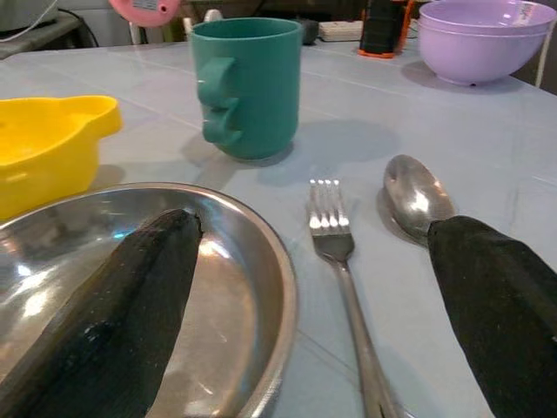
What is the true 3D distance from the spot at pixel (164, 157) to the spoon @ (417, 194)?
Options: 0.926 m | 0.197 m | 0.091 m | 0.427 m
0.197 m
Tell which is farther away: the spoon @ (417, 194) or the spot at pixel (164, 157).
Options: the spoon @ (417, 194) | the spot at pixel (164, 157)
the spot at pixel (164, 157)
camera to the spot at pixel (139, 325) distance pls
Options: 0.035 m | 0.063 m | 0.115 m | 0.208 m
0.063 m
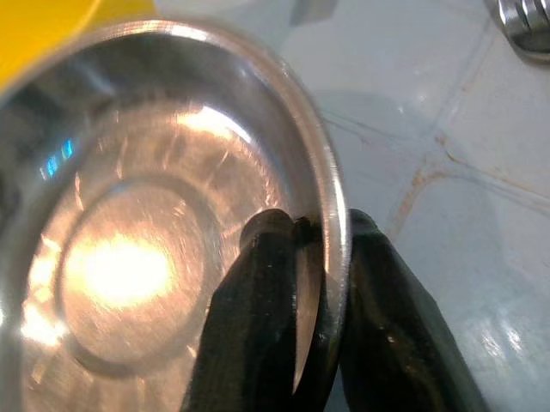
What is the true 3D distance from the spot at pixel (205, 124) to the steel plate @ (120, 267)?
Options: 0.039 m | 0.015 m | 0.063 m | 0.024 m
0.063 m
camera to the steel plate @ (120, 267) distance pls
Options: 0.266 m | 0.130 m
0.130 m
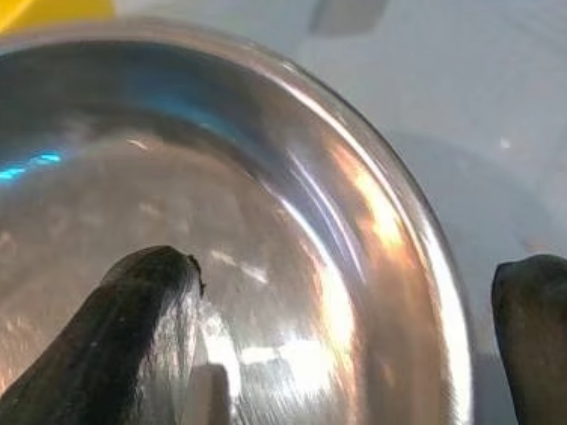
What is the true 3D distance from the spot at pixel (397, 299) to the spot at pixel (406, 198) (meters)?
0.018 m
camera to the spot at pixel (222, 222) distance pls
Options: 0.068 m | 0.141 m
0.141 m
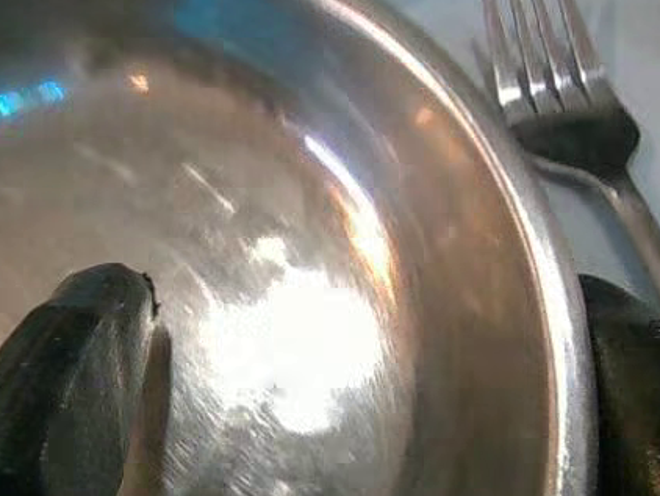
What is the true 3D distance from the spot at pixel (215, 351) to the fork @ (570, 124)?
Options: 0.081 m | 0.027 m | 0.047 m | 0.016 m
0.081 m
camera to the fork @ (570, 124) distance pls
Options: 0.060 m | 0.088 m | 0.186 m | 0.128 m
0.128 m
